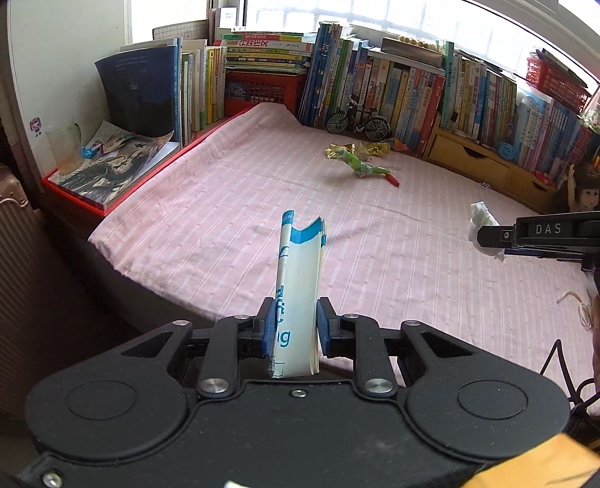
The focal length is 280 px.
Query: what is distance of the point at (108, 124) to the camera
Use m.
Result: 0.527 m
Query: Give the depth of the point at (297, 308) relative to the camera. Use m.
Result: 0.130 m
Query: The point at (240, 54) to the point at (297, 308), how far? Use m.
Result: 0.775 m
Query: Is the point at (72, 296) nearer to the point the photo was taken from than the point at (262, 455)? (Y/N)
Result: N
Query: So how far away from us is the point at (112, 201) in this picture? Use m.
Result: 0.388 m
Query: The point at (89, 150) — depth? Use m.
Result: 0.490 m
Query: depth from camera for the point at (240, 54)
Use m.
Result: 0.658 m
Query: Measure the straight-line distance from the point at (262, 455) to the point at (89, 150). Use m.
Result: 0.694 m
